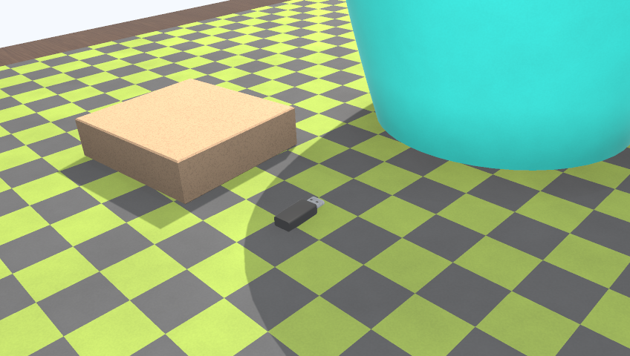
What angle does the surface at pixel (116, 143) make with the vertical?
Around 0 degrees
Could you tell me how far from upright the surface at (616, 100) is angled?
Around 15 degrees
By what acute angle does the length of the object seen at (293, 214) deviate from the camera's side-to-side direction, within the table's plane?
Around 50 degrees
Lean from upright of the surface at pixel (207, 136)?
Around 90 degrees
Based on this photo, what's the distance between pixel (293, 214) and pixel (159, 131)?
Around 9.8 centimeters
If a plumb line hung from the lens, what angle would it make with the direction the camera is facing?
Around 61 degrees
